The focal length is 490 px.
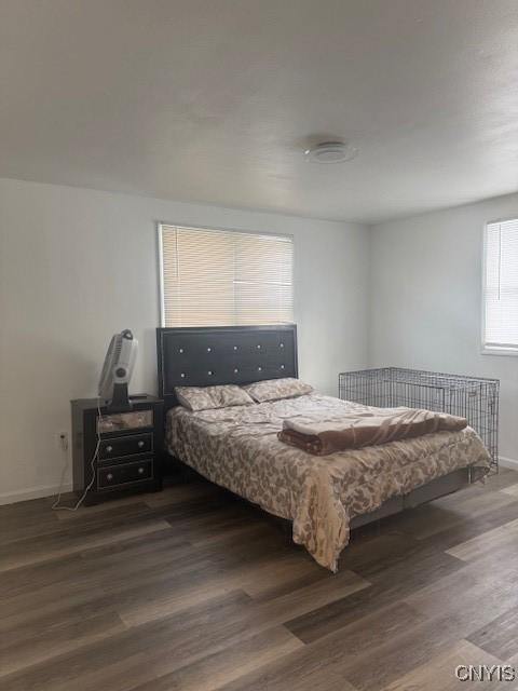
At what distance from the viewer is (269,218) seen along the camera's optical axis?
493 centimetres

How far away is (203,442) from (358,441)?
121 centimetres

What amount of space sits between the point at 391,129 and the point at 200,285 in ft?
7.70

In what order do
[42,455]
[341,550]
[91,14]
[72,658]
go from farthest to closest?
[42,455] > [341,550] > [72,658] > [91,14]

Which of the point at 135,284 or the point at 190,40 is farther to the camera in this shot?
the point at 135,284

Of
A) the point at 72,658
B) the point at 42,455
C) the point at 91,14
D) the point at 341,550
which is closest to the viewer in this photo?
the point at 91,14

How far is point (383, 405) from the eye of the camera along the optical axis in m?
5.36

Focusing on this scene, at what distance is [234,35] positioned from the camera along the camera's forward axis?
1.75 metres

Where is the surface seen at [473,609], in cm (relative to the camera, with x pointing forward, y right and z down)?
(229, 101, 124)

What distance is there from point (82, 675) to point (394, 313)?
14.7ft

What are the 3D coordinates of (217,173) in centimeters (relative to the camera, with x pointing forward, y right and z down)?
(347, -30, -123)

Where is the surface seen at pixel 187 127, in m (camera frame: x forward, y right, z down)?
(2.61, -0.38, -1.16)

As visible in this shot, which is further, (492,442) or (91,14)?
(492,442)

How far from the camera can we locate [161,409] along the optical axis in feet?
12.9

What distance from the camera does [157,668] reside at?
193cm

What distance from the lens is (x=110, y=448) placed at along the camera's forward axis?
3.66 meters

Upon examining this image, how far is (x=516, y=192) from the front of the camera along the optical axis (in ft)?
13.8

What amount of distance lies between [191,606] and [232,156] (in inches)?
101

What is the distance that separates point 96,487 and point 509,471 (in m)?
3.44

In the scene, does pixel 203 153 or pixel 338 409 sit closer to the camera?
pixel 203 153

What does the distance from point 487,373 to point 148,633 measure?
365 cm

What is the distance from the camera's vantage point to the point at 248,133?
8.84ft

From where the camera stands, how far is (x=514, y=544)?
2.93 m
